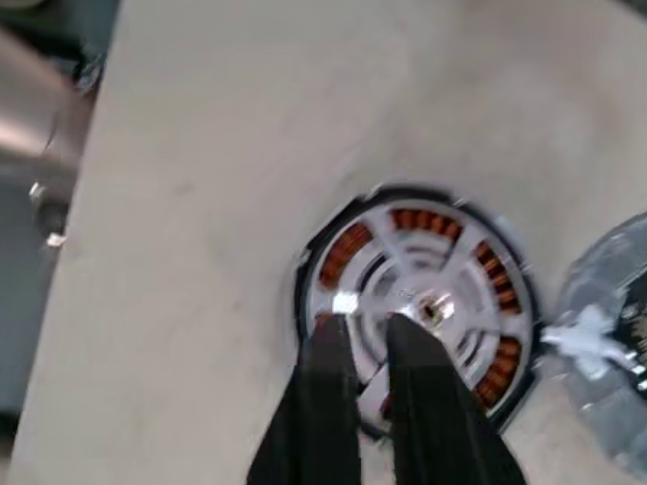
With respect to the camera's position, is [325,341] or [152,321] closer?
[325,341]

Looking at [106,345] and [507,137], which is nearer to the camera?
[106,345]

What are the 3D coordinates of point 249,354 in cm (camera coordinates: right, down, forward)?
(-2.6, 3.9, 19.8)

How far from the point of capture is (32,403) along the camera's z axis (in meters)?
0.176

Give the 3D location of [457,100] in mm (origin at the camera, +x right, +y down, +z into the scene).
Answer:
(60, -64, 260)

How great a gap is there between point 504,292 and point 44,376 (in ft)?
0.508

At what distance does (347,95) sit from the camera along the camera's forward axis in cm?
24.9

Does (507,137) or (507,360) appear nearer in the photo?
(507,360)

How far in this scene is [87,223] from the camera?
0.202 metres

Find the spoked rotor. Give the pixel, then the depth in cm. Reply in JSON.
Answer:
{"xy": [419, 298], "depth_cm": 19.3}

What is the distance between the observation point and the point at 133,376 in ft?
0.613

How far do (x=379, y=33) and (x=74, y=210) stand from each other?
15.6cm

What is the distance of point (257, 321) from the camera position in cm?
20.2

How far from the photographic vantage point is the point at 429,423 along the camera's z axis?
73 millimetres

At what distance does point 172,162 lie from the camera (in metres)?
0.219

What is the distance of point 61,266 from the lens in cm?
19.4

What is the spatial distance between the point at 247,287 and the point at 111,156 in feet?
0.238

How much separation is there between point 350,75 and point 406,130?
0.035m
